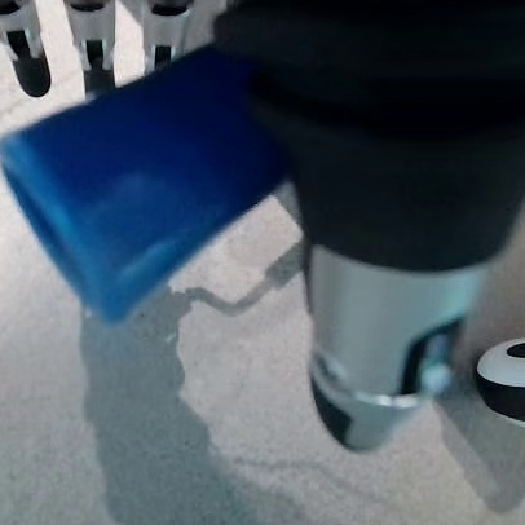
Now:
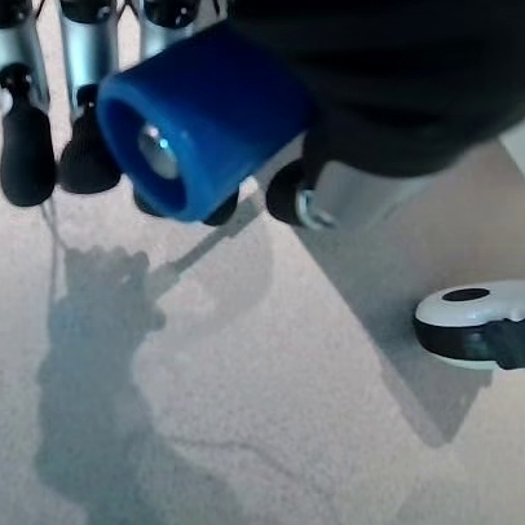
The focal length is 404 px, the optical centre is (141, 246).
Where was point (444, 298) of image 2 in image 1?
[508, 352]
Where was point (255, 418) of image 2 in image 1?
[308, 483]
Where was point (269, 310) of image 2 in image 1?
hidden
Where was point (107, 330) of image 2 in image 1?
[152, 390]
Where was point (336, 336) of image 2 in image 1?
hidden
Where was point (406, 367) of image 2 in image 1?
[468, 426]
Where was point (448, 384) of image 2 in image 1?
[514, 443]
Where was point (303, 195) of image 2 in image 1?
moved
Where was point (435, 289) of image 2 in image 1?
[497, 340]
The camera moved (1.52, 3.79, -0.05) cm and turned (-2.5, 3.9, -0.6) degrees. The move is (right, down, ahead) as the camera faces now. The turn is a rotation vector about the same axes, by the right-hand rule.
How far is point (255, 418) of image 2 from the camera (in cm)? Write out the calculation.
In image 1: (308, 483)
Lens distortion: small
With the camera's turn undone = (308, 483) rotated by (2.5, -3.9, 0.6) degrees = (271, 456)
Disparity in y = 456 − 418 = 38 px
Pixels from centre = 456 − 246 = 210 px
Depth = (focal length × move down − pixels from centre × move ahead) ÷ disparity = (404 × 3.79 − 210 × (-0.05)) ÷ 38 = (1531.16 − (-10.5)) ÷ 38 = 1541.66 ÷ 38 = 40.6 cm
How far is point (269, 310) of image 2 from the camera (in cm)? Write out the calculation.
In image 1: hidden, so can't triangulate
Depth ≈ 43.7 cm
